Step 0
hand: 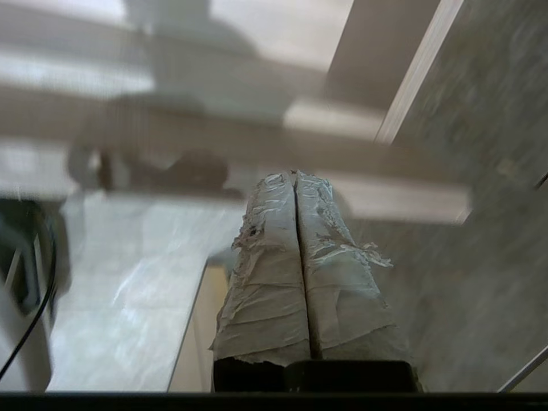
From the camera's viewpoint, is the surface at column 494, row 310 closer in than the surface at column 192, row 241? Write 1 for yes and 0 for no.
1
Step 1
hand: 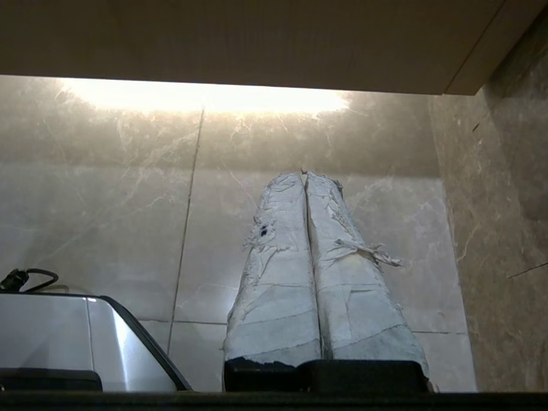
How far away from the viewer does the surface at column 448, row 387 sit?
Roughly 64.4 cm
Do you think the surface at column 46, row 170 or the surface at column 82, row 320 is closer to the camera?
The surface at column 82, row 320
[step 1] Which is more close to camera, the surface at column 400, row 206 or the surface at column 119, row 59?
The surface at column 119, row 59
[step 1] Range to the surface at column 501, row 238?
Roughly 60.4 cm
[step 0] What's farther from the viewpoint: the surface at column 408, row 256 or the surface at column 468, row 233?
The surface at column 408, row 256
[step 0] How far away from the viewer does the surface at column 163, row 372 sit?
Roughly 103.7 cm
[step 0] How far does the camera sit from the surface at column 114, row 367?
Roughly 96.4 cm
